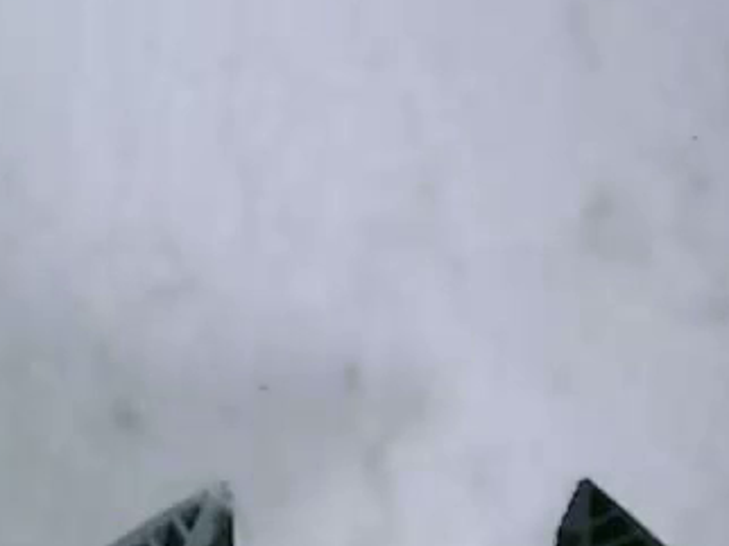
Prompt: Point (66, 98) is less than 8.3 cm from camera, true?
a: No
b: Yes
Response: a

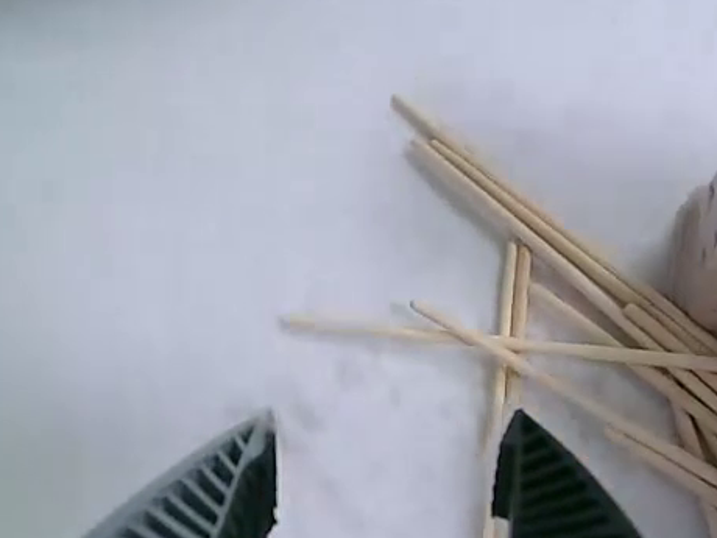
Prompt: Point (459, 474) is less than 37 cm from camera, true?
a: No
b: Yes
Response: b

